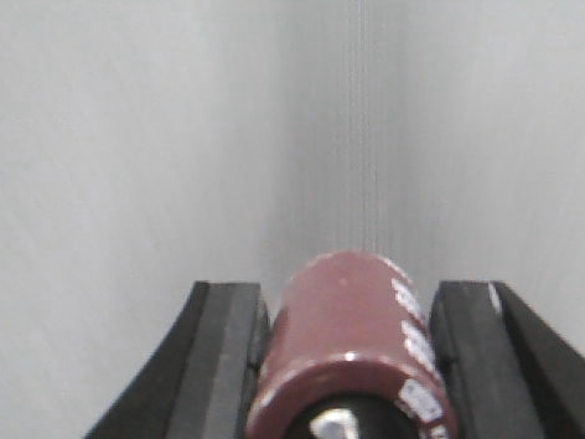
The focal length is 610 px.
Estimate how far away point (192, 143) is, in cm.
25.0
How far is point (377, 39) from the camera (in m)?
0.258
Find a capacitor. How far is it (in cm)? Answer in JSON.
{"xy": [352, 404], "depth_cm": 8.3}
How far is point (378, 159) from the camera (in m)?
0.248
